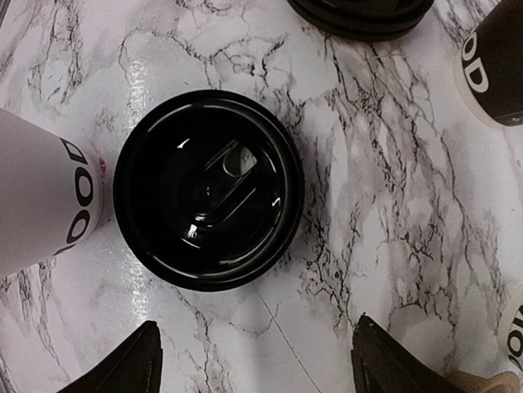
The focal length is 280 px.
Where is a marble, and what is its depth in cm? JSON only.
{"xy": [409, 237], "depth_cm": 14.0}
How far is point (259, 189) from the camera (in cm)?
13.6
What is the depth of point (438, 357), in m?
0.14
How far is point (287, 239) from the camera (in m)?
0.12
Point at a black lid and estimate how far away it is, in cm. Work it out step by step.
Pixel: (209, 173)
Edge pixels: (208, 90), (208, 290)
Apparent span = 290 - 90 = 200 px
True span ≈ 8.9 cm
Distance = focal length * true span / apparent span = 280 * 8.9 / 200 = 12.5 cm
